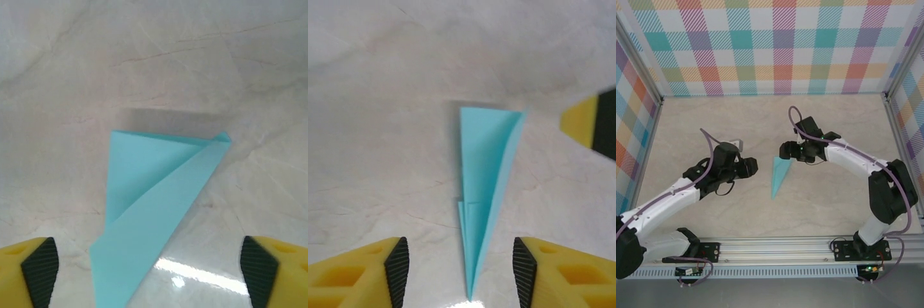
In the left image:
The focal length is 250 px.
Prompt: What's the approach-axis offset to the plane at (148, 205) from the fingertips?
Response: It's 8.2 centimetres.

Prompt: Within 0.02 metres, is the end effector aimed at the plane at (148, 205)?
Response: no

